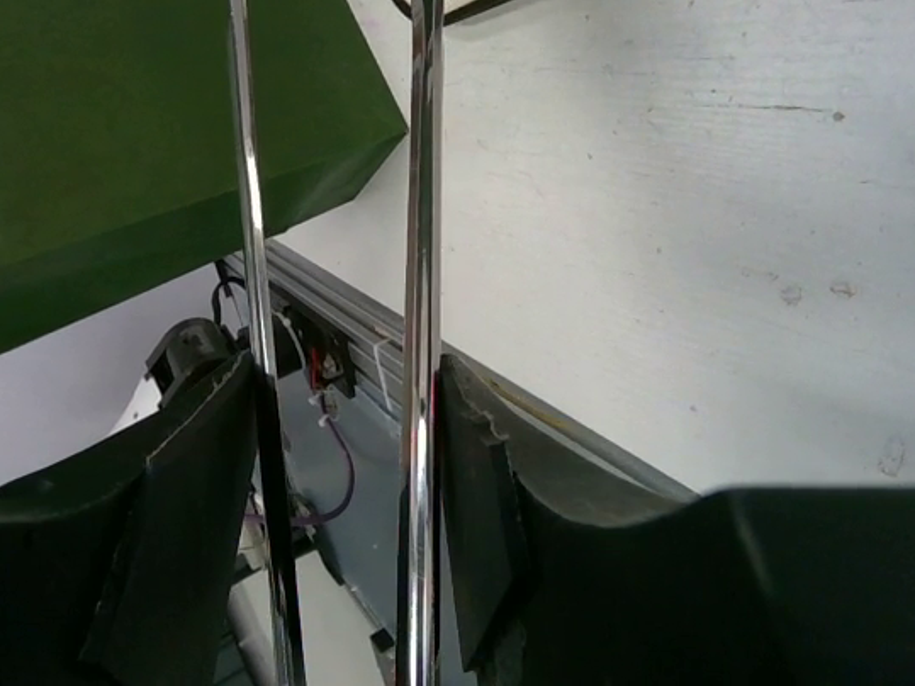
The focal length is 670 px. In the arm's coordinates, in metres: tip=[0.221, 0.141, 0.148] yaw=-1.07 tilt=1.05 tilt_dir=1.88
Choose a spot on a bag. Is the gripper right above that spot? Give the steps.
Bag: at (34, 99)
Where the gripper would land: (741, 200)
Error right in the picture ≈ -0.224 m
Error up in the picture ≈ -0.019 m (measured parallel to the ground, though from here the point appears above the landing spot)
Picture right, in the arm's axes = (cos(yaw), sin(yaw)) = (cos(-1.07), sin(-1.07)) = (0.480, -0.877)
Picture up, in the arm's axes = (-sin(yaw), cos(yaw)) = (0.877, 0.480)
Move = error right × picture right + error up × picture up = -0.224 × (0.480, -0.877) + (-0.019) × (0.877, 0.480) = (-0.124, 0.187) m
Target = tip + move = (0.221, 0.141) + (-0.124, 0.187) = (0.097, 0.328) m
Length of the move = √((-0.124)² + 0.187²) = 0.224 m
Lined up (within 0.02 m)? 0.224 ≥ 0.02, so no
